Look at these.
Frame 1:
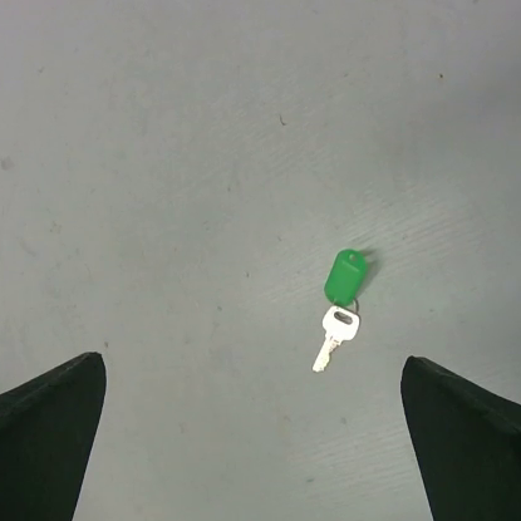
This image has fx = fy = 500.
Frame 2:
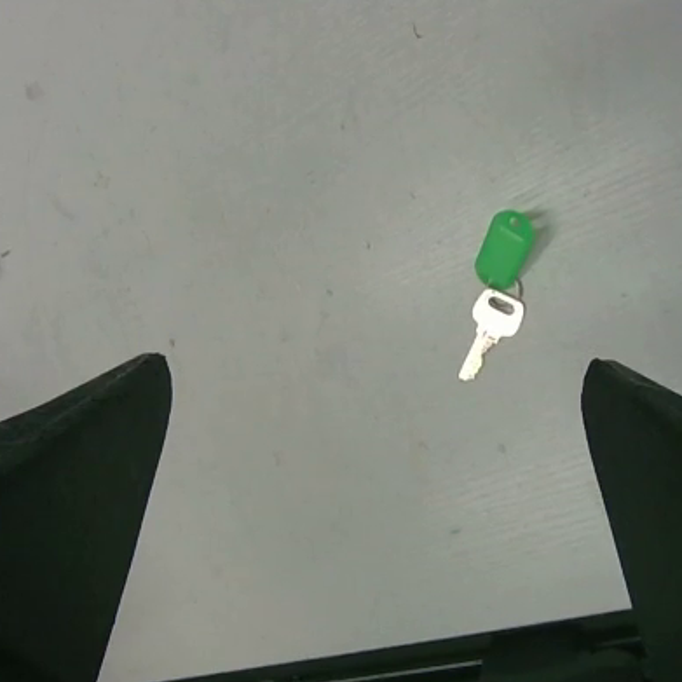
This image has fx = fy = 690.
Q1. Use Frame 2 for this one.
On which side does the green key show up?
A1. right

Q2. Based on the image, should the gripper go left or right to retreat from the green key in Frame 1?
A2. left

